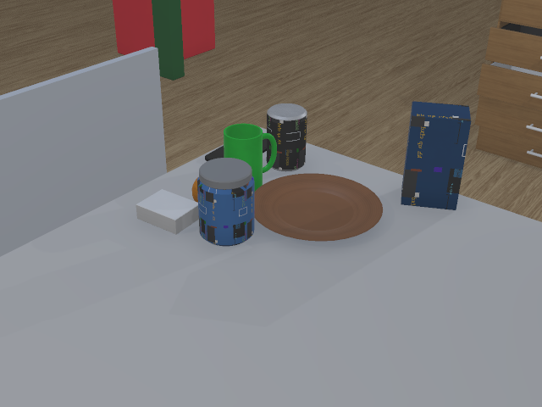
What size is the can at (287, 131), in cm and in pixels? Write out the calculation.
Physical span ≈ 12.4 cm
Endpoints: (287, 103), (287, 170)
Span in pixels = 170 − 103 = 67 px
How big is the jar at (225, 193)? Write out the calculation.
Physical span ≈ 13.6 cm
Endpoints: (225, 158), (225, 245)
Span in pixels = 245 − 158 = 87 px
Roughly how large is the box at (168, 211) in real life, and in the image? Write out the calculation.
Physical span ≈ 9.5 cm
Endpoints: (141, 201), (195, 221)
Span in pixels = √((195 − 141)² + (221 − 201)²) = 58 px
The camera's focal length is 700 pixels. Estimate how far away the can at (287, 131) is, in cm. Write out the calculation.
Distance from the camera = focal length × physical span / span in pixels = 700 × 12.4 / 67 = 129.6 cm
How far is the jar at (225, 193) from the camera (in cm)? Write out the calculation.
Distance from the camera = focal length × physical span / span in pixels = 700 × 13.6 / 87 = 109.4 cm
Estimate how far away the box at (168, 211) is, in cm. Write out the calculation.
Distance from the camera = focal length × physical span / span in pixels = 700 × 9.5 / 58 = 114.7 cm
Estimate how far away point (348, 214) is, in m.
1.168
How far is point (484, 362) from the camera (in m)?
0.870
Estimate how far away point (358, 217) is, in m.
1.151
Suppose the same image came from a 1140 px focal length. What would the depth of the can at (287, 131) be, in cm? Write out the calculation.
Distance from the camera = focal length × physical span / span in pixels = 1140 × 12.4 / 67 = 211.0 cm
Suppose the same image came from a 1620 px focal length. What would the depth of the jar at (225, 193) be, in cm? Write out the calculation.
Distance from the camera = focal length × physical span / span in pixels = 1620 × 13.6 / 87 = 253.2 cm
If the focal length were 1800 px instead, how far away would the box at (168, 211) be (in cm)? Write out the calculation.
Distance from the camera = focal length × physical span / span in pixels = 1800 × 9.5 / 58 = 294.8 cm
